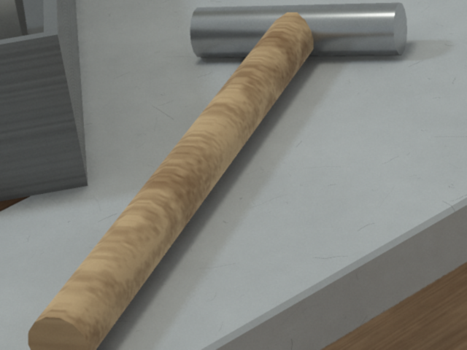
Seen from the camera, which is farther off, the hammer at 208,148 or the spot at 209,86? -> The spot at 209,86
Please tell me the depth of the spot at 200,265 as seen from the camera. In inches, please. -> Approximately 28.8 in
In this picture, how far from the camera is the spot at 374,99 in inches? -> Approximately 33.9 in
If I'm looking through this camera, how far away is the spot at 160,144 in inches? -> Approximately 33.5 in
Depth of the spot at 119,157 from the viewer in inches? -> Approximately 33.2 in
